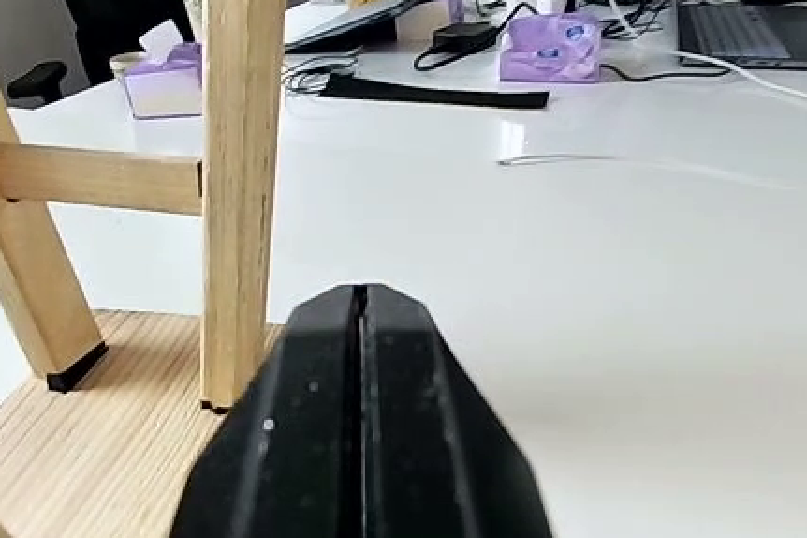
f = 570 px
Any idea how wide the purple tissue pack at x=549, y=47 is?
Around 11.5 cm, I'd say.

How far does the purple tissue pack at x=549, y=47 lie from the point of view of this shot?
Maybe 71.3 cm.

